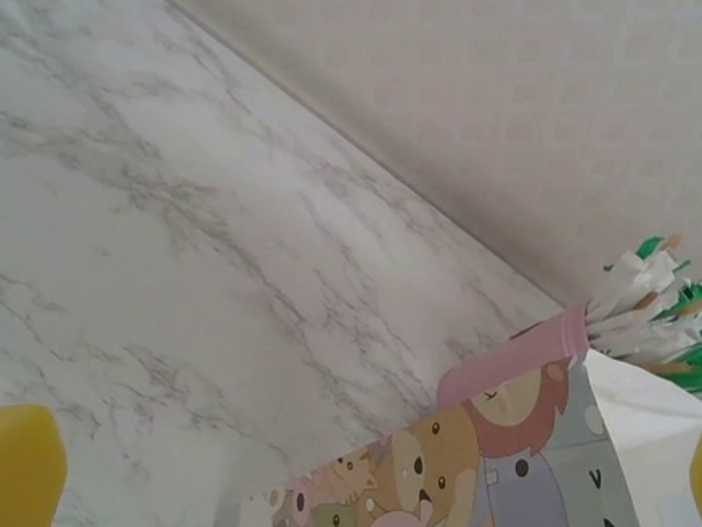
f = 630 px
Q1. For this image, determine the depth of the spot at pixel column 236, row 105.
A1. Approx. 58 centimetres

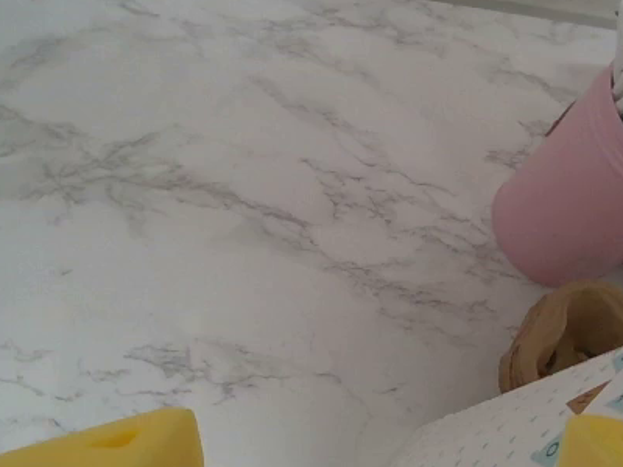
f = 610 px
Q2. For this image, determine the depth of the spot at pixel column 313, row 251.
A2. Approx. 43 centimetres

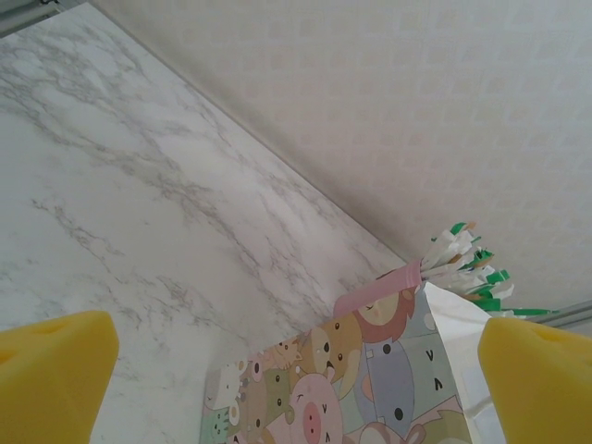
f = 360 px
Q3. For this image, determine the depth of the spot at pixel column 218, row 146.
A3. Approx. 57 centimetres

